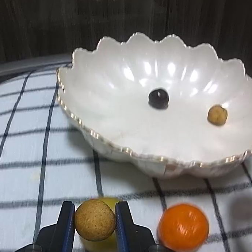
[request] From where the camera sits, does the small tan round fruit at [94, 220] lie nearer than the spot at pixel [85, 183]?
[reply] yes
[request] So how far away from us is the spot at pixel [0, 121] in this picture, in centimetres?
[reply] 29.1 cm
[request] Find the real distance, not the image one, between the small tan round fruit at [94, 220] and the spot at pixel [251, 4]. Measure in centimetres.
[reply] 74.6 cm
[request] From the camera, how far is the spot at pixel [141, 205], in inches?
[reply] 8.3 in
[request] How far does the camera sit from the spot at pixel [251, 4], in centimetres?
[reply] 54.6 cm
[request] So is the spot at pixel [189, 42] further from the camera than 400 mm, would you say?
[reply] yes
